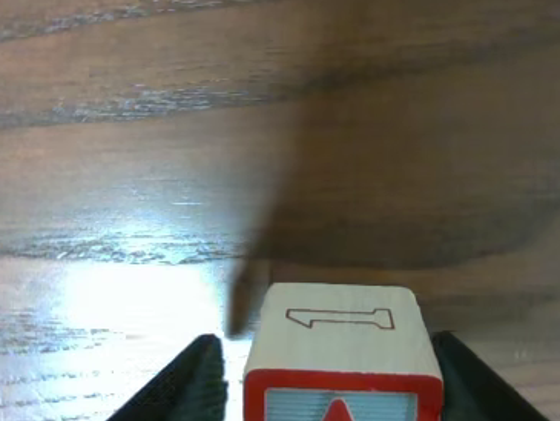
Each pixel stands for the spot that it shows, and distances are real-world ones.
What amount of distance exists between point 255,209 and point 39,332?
54 millimetres

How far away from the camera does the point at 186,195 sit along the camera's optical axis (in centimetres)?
9.8

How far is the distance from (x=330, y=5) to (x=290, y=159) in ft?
0.093

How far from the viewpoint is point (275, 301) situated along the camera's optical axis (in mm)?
90

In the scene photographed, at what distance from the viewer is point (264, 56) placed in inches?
3.48

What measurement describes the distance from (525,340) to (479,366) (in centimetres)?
2.7

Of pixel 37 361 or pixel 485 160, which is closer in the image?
pixel 485 160

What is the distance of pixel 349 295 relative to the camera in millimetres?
92

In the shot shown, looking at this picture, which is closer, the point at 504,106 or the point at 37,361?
the point at 504,106

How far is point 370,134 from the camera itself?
0.296ft

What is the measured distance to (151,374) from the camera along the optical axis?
0.109 meters

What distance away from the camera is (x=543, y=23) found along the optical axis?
8.2 centimetres

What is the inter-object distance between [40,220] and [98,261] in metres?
0.014

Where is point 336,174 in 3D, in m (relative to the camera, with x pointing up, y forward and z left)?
(0.007, 0.093, -0.011)

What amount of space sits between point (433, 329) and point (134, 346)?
0.062 metres

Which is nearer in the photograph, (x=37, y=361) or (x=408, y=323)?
(x=408, y=323)

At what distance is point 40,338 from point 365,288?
0.069 metres

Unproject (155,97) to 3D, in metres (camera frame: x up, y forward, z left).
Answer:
(0.021, 0.093, 0.023)

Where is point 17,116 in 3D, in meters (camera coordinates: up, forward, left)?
(0.018, 0.097, 0.049)

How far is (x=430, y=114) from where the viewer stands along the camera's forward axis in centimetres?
8.8

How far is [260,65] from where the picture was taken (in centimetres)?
8.9
